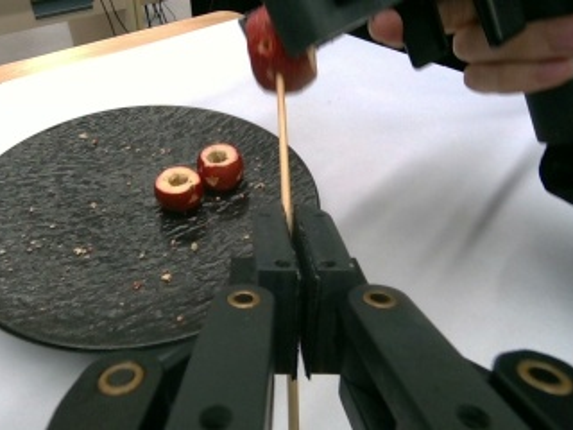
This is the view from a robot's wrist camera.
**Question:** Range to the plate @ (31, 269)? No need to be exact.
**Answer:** Approximately 19 centimetres

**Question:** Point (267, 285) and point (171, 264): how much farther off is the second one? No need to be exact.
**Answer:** Approximately 13 centimetres

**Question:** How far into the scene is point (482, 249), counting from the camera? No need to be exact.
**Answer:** Approximately 26 centimetres

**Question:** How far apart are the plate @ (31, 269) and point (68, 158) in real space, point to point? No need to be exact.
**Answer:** Approximately 10 centimetres

